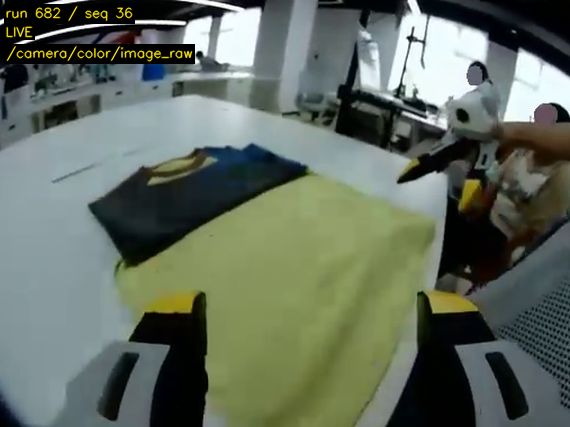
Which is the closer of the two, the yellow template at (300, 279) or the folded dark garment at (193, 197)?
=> The yellow template
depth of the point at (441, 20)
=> 248.9cm
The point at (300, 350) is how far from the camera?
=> 16.3cm
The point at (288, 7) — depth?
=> 293.3cm
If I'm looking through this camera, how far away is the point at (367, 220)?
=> 31.7cm
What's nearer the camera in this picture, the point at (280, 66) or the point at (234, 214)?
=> The point at (234, 214)
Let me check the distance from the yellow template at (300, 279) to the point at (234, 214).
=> 12.1cm
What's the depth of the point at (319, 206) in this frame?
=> 33.7cm
